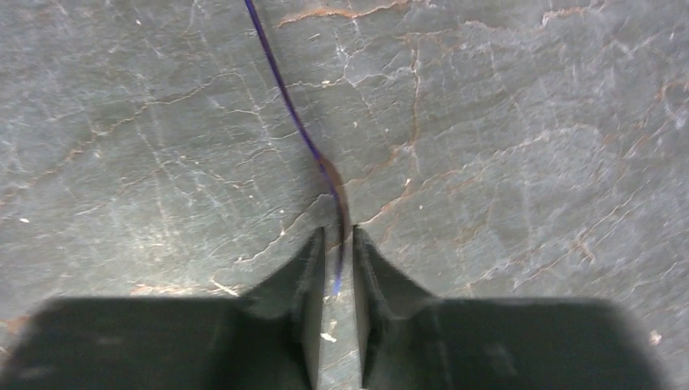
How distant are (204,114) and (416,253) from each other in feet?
0.389

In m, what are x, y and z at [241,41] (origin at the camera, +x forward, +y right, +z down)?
(0.146, -0.042, -0.065)

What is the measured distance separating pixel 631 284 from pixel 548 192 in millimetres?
87

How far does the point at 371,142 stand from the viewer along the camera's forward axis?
0.163 meters

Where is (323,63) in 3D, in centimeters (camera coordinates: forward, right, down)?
(15.3, -0.8, -5.8)

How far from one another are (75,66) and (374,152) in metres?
0.127

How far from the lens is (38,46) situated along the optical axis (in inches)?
5.23

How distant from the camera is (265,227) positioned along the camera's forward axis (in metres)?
0.161

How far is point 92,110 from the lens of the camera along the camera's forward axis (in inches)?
5.51

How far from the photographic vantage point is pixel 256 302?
7.3cm

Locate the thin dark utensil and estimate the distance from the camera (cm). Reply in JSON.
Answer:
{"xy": [292, 114], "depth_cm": 15.5}

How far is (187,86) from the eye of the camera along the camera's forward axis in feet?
0.475

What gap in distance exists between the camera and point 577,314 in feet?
0.108

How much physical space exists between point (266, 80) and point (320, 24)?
33 mm

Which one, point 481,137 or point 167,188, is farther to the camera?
point 481,137

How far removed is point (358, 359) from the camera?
18.2 centimetres

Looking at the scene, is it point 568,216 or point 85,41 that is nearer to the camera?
point 85,41

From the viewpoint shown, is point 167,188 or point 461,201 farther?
point 461,201
